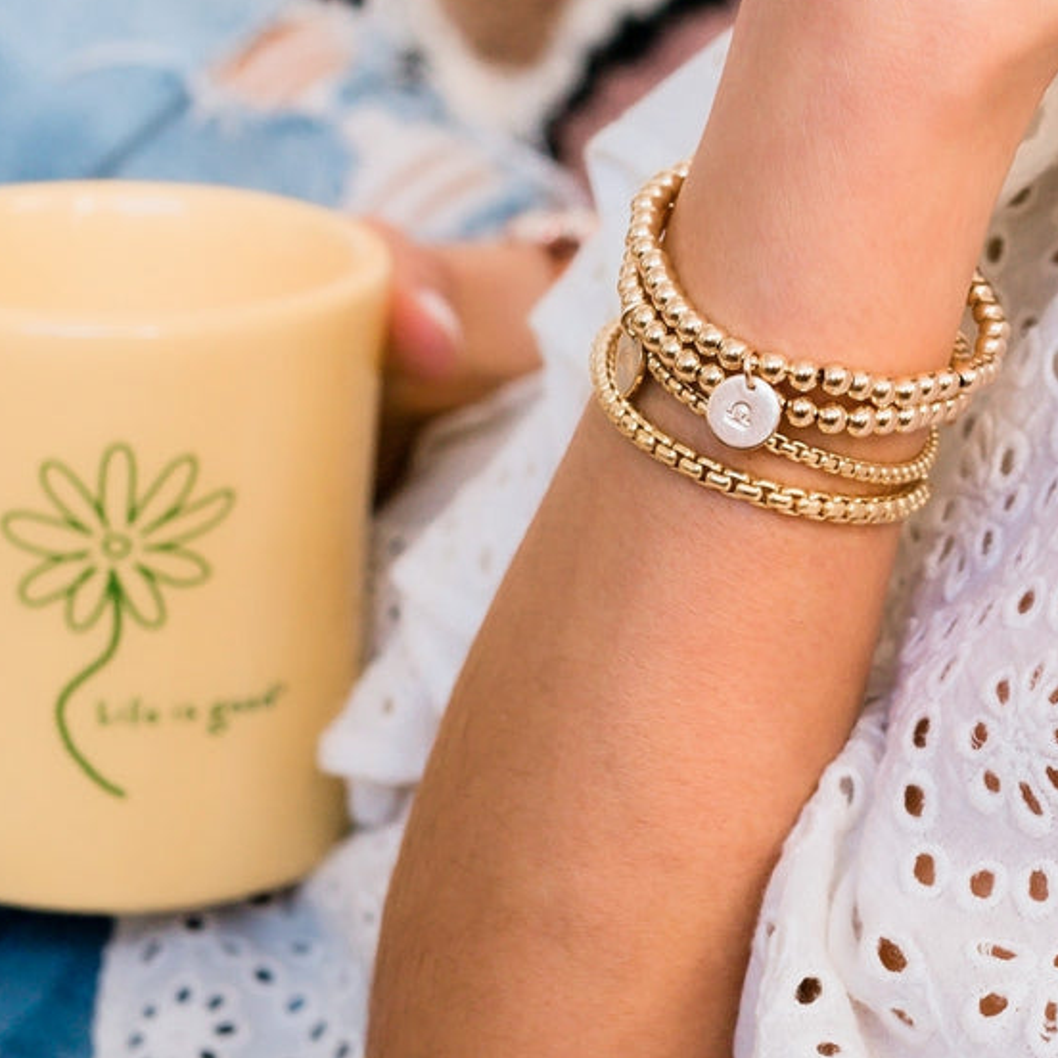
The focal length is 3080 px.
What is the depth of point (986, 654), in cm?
53.7
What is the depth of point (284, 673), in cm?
63.8
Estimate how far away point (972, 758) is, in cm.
52.9
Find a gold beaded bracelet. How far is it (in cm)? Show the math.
Location: (759, 378)
Opposite edges: (623, 303), (963, 407)
Apparent size = √((963 - 623)² + (407 - 303)²) = 356 px
Physical size ≈ 5.9 cm
Distance from the camera = focal length · physical size / apparent size = 3080 · 5.9 / 356 = 51.0 cm
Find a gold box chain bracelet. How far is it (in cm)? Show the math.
Location: (725, 474)
Opposite edges: (593, 382), (903, 518)
Apparent size = √((903 - 593)² + (518 - 382)²) = 339 px
Physical size ≈ 5.8 cm
Distance from the camera = focal length · physical size / apparent size = 3080 · 5.8 / 339 = 52.7 cm
